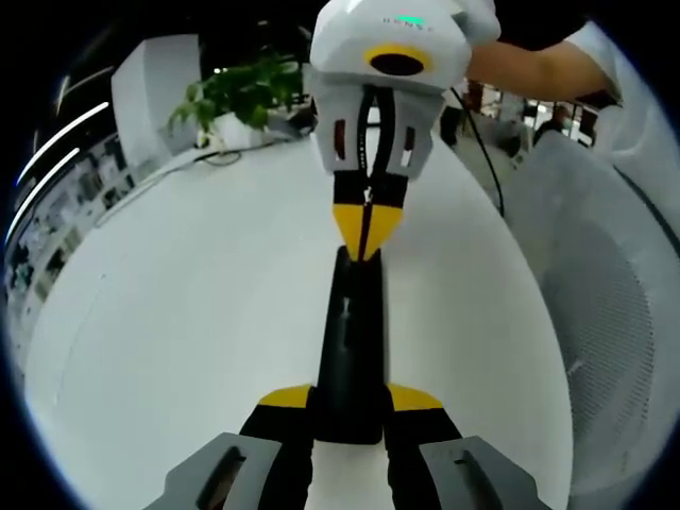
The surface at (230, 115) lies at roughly 44 centimeters from the camera.
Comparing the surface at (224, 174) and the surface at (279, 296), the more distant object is the surface at (224, 174).
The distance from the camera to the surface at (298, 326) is 16 centimeters.
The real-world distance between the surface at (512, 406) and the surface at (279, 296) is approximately 20 centimeters.
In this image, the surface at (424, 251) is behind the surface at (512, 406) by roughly 10 centimeters.
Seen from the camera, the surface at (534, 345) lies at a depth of 13 centimeters.
